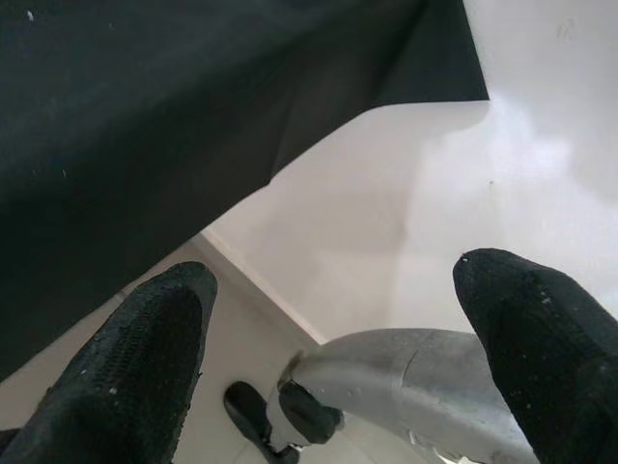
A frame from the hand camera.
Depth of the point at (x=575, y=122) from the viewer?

Around 35.7 cm

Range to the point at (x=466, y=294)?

Around 9.8 cm

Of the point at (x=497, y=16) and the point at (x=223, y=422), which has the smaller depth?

The point at (x=497, y=16)

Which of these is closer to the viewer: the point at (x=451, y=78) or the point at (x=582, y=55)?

The point at (x=582, y=55)

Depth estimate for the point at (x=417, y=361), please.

Around 32.4 cm

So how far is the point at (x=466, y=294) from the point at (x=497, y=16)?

Around 33.3 cm

